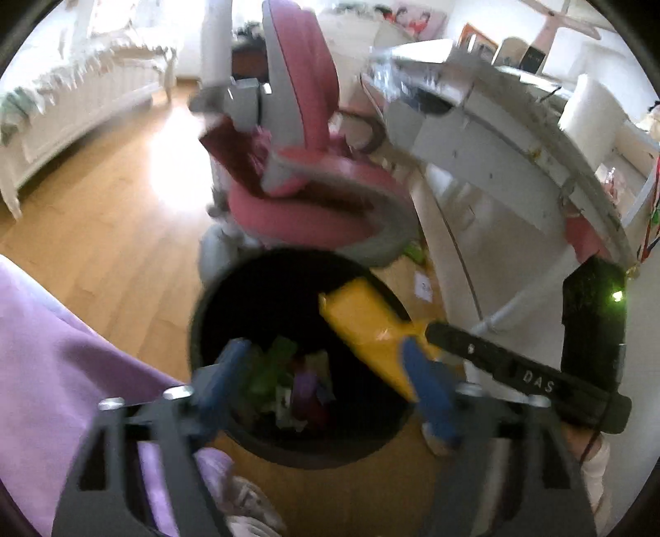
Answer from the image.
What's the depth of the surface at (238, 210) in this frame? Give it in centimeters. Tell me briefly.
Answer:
Close to 48.2 centimetres.
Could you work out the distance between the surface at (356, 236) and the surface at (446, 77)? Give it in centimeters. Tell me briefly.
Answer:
About 29.8 centimetres, straight-line.
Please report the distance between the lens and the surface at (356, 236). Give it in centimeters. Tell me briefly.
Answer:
It's roughly 43.5 centimetres from the lens.
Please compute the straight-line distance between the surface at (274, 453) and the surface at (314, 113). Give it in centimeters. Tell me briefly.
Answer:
Roughly 39.9 centimetres in a straight line.
